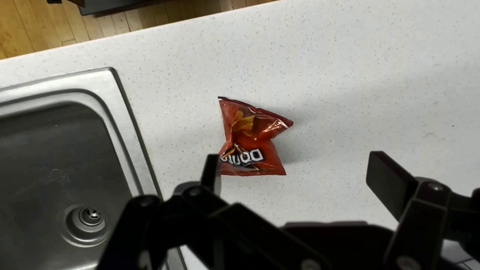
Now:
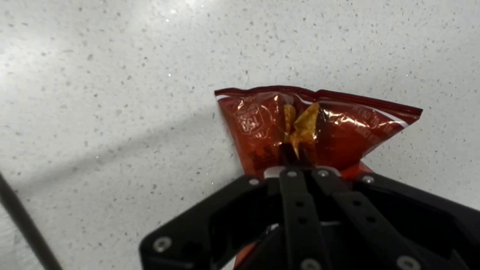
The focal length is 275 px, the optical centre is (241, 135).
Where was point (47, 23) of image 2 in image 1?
[156, 60]
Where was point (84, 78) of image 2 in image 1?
[165, 81]
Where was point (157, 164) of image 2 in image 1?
[187, 119]
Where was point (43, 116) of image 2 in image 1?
[149, 93]
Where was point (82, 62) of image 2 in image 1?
[165, 75]
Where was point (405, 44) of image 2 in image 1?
[318, 82]
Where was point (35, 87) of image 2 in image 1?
[148, 83]
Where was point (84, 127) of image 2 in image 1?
[162, 100]
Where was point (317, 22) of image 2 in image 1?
[269, 68]
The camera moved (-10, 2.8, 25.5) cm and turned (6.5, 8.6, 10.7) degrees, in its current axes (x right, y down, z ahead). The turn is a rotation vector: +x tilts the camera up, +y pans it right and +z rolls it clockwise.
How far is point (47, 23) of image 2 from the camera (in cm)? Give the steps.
In image 1: (156, 60)
Lens distortion: small
Corrected for the turn = (156, 60) rotated by (-6.5, -8.6, -10.7) degrees = (100, 110)
Shift in y = 110 - 23 = 87 px
Pixels from centre = 110 - 135 = -25 px
Depth = (focal length × move down - pixels from centre × move ahead) / shift = (275 × 2.8 - (-25) × 25.5) / 87 = (770 - (-637.5)) / 87 = 1407.5 / 87 = 16.2 cm
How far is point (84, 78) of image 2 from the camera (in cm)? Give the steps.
In image 1: (165, 81)
Lens distortion: small
Corrected for the turn = (165, 81) rotated by (-6.5, -8.6, -10.7) degrees = (113, 130)
Shift in y = 130 - 78 = 52 px
Pixels from centre = 130 - 135 = -5 px
Depth = (focal length × move down - pixels from centre × move ahead) / shift = (275 × 2.8 - (-5) × 25.5) / 52 = (770 - (-127.5)) / 52 = 897.5 / 52 = 17.3 cm
